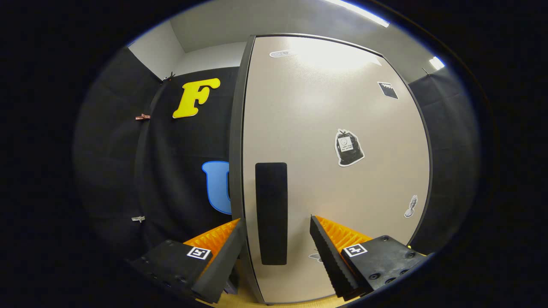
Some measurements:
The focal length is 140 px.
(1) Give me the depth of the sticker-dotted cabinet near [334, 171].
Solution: around 152 mm
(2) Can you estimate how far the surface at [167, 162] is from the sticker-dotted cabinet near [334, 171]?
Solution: around 730 mm
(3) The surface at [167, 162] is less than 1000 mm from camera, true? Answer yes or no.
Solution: yes
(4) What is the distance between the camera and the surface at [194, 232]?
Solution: around 517 mm
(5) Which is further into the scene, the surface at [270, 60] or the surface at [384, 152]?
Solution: the surface at [270, 60]
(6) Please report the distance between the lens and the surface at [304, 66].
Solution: around 171 mm
